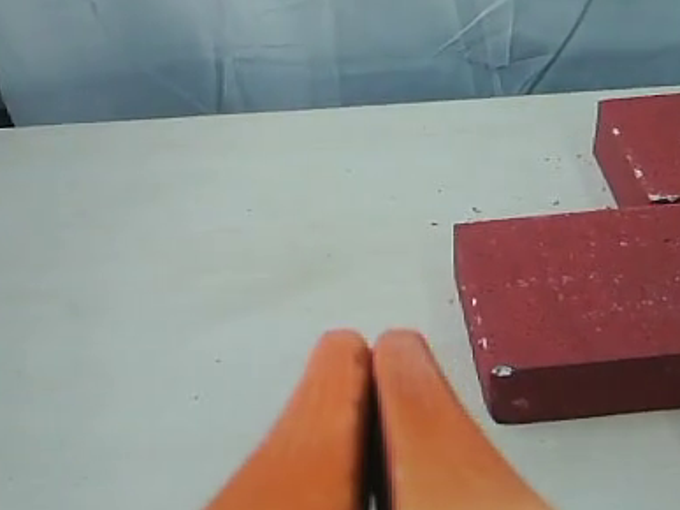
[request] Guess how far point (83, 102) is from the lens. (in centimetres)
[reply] Roughly 78.7 centimetres from the viewpoint.
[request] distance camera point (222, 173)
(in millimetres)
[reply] 678 millimetres from the camera.
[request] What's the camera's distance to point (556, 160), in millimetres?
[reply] 660 millimetres.
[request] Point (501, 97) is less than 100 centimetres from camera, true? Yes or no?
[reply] yes
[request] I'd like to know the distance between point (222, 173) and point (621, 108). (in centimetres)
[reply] Somewhere around 30.6 centimetres.
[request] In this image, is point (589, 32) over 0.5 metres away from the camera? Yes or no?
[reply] yes
